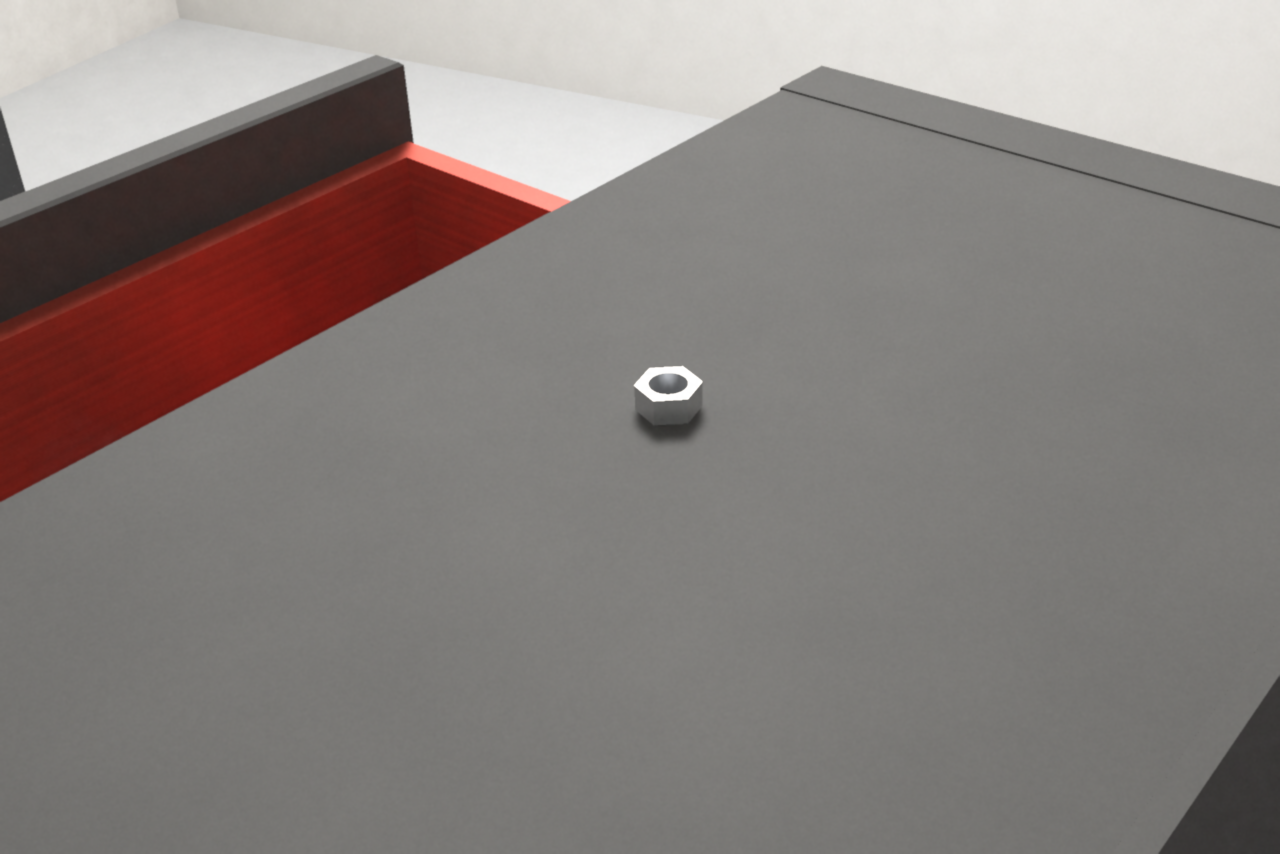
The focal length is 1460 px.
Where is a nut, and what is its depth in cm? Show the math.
Position in the image: (668, 396)
Endpoints: (635, 397), (701, 394)
Apparent size = sqrt((701 - 635)**2 + (397 - 394)**2) = 66 px
Real size ~ 1.1 cm
Depth = focal length * real size / apparent size = 1460 * 1.1 / 66 = 24.3 cm
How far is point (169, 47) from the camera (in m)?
4.061
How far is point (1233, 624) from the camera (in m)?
0.195
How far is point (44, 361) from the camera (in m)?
0.361
